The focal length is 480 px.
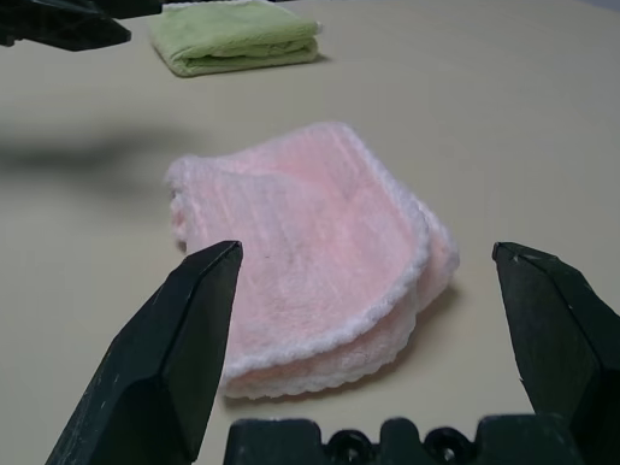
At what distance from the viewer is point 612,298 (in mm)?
279

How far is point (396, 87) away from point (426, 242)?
0.324 meters

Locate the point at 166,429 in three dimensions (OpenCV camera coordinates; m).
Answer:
(-0.025, 0.034, 0.083)

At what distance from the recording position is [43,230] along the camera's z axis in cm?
28.0

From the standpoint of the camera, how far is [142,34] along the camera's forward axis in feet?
1.856

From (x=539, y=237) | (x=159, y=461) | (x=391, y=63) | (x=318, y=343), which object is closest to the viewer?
(x=159, y=461)

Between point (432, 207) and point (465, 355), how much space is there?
12.6 centimetres

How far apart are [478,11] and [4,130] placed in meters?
0.782

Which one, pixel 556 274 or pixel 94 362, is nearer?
pixel 556 274

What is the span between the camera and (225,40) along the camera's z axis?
0.485 metres

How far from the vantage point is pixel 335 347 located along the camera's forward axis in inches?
8.33

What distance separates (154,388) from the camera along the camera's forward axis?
0.077 m

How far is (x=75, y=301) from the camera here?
0.241 meters

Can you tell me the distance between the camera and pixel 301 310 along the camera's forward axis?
0.740 ft

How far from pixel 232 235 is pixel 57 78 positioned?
0.321m

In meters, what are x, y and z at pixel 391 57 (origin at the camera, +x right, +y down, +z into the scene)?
(0.104, -0.221, 0.588)

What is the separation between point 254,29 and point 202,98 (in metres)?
0.113

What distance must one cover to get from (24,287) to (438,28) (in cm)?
68.1

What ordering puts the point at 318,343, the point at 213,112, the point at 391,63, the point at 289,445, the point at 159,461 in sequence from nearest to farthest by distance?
the point at 289,445
the point at 159,461
the point at 318,343
the point at 213,112
the point at 391,63

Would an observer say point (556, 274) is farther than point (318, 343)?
No

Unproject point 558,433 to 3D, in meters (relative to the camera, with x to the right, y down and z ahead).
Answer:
(0.033, 0.026, 0.062)

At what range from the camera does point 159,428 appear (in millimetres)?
82

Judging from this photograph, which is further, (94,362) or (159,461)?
(94,362)
